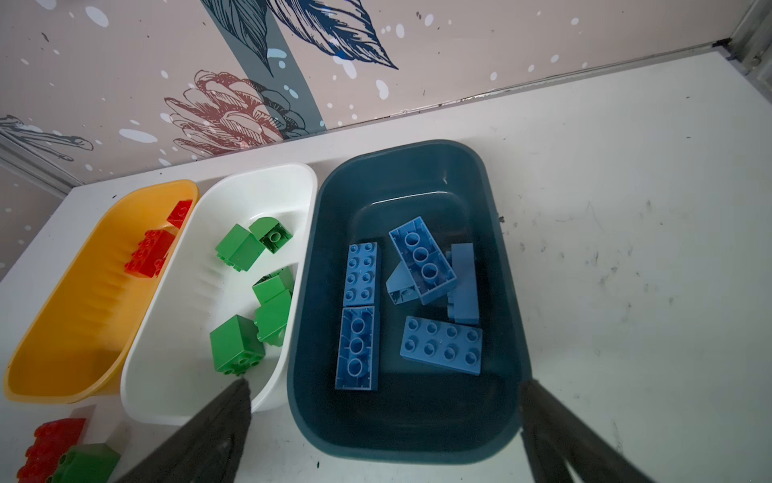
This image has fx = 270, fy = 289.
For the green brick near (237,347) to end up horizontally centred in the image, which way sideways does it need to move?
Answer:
Right
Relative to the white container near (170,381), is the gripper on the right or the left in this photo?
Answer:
Right
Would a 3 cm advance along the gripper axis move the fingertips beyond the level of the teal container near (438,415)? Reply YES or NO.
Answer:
NO
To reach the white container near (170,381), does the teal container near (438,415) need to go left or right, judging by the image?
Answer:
Left
